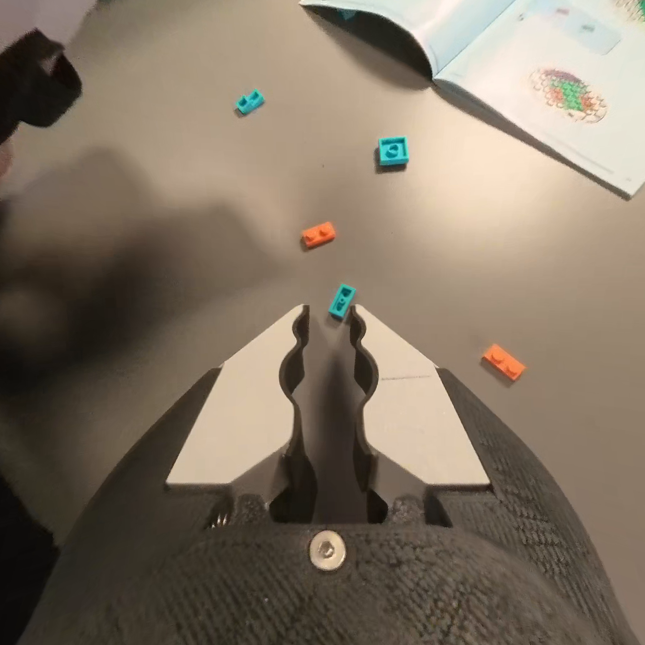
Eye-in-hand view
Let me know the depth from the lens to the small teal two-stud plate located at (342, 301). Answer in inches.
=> 6.1
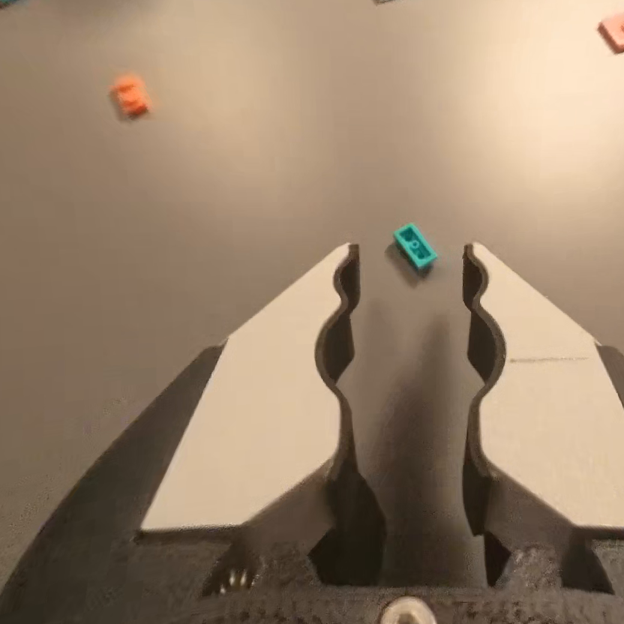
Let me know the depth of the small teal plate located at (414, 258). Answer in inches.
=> 6.3
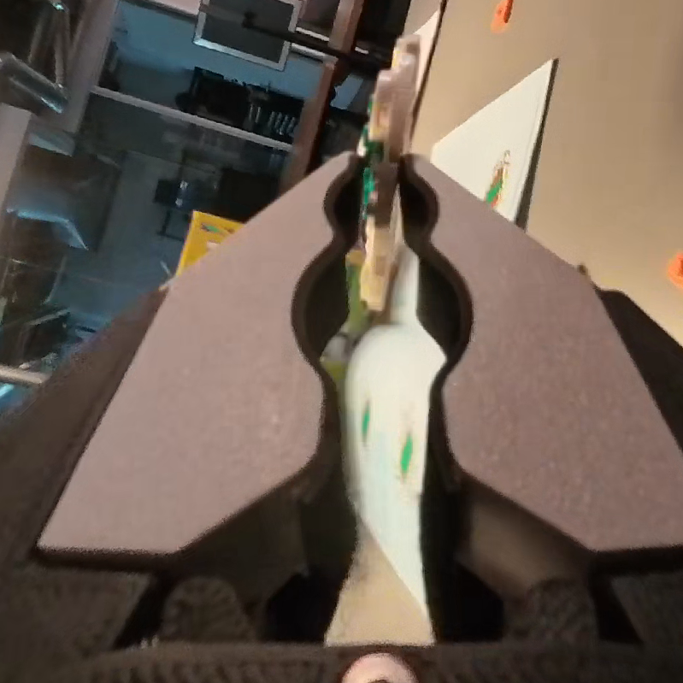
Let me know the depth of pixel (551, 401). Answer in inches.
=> 3.1
